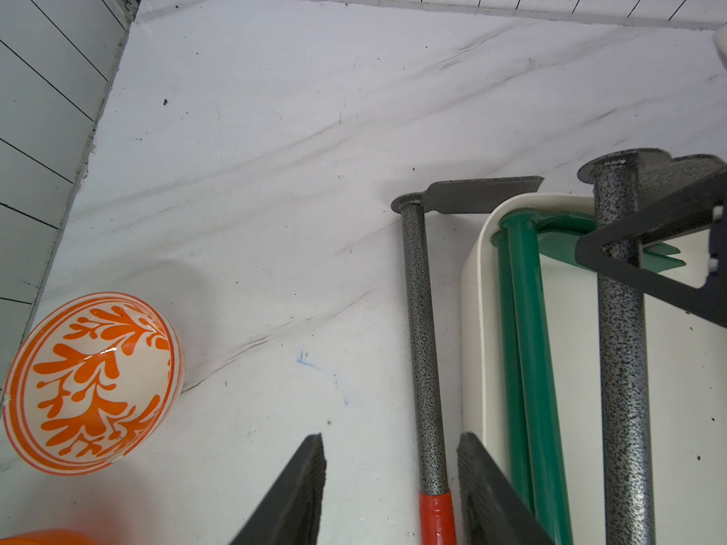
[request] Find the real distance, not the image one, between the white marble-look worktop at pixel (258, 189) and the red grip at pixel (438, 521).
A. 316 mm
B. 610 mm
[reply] A.
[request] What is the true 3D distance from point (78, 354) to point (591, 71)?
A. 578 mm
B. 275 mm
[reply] A.
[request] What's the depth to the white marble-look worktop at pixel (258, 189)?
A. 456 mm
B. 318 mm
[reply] B.
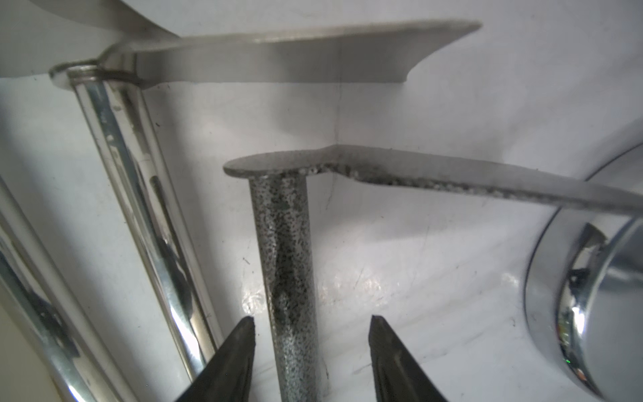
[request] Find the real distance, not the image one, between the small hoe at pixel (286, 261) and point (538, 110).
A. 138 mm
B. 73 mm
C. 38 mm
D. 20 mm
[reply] A.
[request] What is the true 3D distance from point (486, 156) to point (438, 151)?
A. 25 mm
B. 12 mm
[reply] A.
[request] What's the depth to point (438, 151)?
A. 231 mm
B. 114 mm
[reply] B.
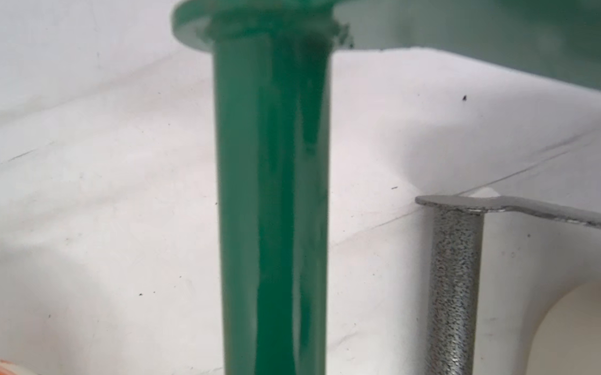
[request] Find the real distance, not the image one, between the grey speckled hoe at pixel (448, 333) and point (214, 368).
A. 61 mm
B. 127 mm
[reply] B.
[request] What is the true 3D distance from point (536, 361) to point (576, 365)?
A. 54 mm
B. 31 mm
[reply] B.
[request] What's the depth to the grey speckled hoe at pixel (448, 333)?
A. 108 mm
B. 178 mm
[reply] B.
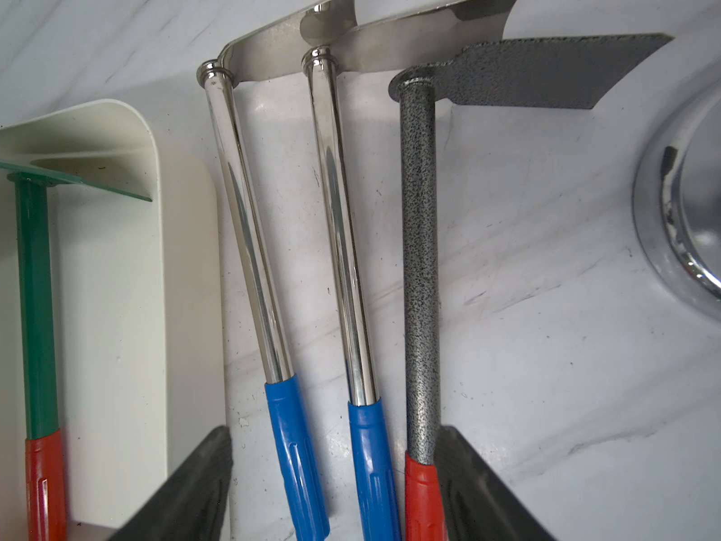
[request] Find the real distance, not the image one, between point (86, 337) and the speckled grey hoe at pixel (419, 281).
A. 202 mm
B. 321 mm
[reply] B.
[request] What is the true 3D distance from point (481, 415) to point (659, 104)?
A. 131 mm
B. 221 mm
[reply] B.
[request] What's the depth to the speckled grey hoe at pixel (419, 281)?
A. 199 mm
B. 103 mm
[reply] A.
